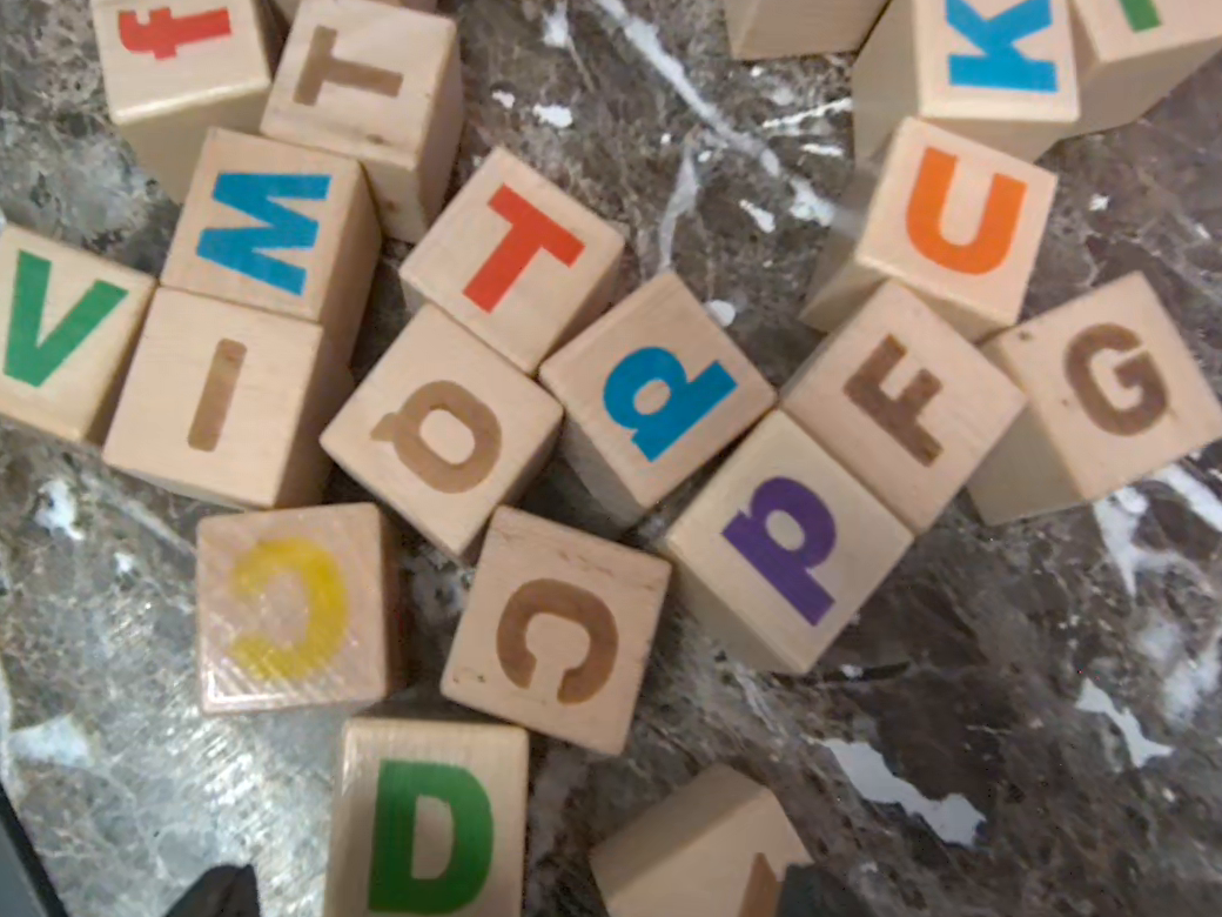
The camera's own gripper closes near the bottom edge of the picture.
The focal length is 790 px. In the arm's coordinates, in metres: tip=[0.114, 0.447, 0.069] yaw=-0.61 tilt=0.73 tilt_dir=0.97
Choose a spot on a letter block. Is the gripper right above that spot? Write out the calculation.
Letter block: at (1121, 402)
Where the gripper would land: (517, 860)
Offset right in the picture ≈ 0.102 m
Offset up in the picture ≈ 0.067 m
Picture right, in the arm's axes = (cos(yaw), sin(yaw)) = (cos(-0.61), sin(-0.61)) = (0.820, -0.573)
Picture up, in the arm's axes = (-sin(yaw), cos(yaw)) = (0.573, 0.820)
Move = offset right * picture right + offset up * picture up = 0.102 * (0.820, -0.573) + 0.067 * (0.573, 0.820) = (0.122, -0.004) m
New position = tip + move = (0.114, 0.447) + (0.122, -0.004) = (0.236, 0.443) m
Distance to move = sqrt(0.122^2 + (-0.004)^2) = 0.122 m
Lined up (within 0.02 m)? 0.122 >= 0.02, so no
